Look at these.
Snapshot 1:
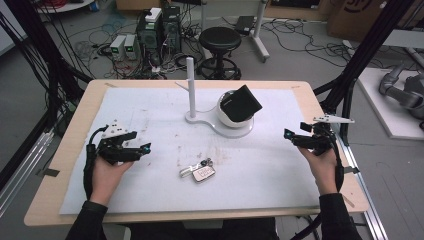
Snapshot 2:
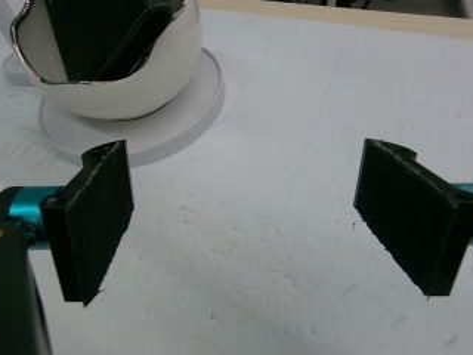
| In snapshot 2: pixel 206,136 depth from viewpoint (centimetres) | 26.1 |
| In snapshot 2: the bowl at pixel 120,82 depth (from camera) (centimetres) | 19.9 |
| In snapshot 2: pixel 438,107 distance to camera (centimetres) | 26.5 |
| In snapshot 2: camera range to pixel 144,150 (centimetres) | 23.9 |
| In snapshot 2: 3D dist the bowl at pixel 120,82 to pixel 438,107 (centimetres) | 24.4 |
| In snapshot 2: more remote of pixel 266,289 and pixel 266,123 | pixel 266,123 |
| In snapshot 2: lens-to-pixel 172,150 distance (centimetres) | 24.9 |
